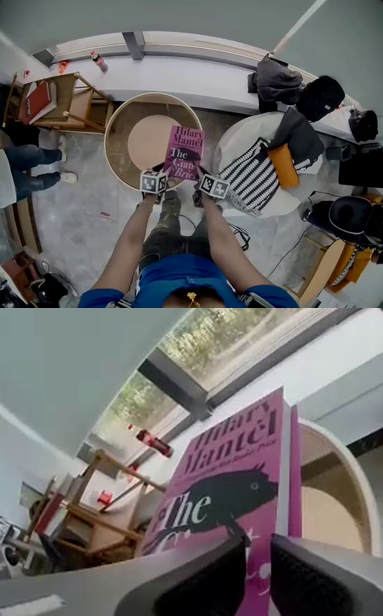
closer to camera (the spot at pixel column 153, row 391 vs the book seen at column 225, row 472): the book seen at column 225, row 472
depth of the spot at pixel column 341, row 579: 5.7 centimeters
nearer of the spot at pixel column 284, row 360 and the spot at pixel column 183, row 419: the spot at pixel column 284, row 360
